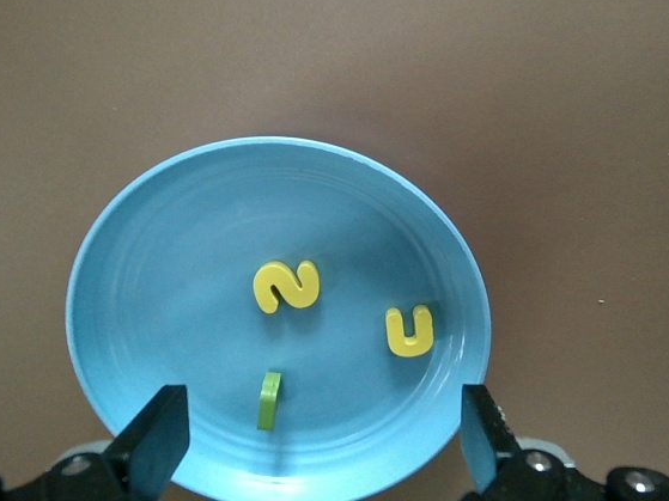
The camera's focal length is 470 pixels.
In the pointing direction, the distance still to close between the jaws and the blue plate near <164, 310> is 6.6 cm.
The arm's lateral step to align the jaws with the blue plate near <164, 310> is 8.4 cm to the left.
